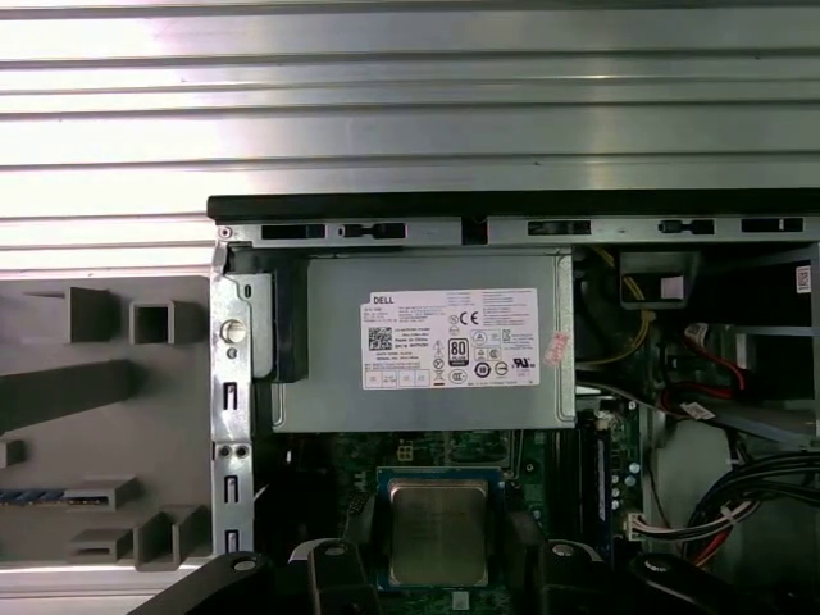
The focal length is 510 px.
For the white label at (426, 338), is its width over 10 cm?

nope

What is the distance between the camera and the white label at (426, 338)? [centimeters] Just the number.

22.2

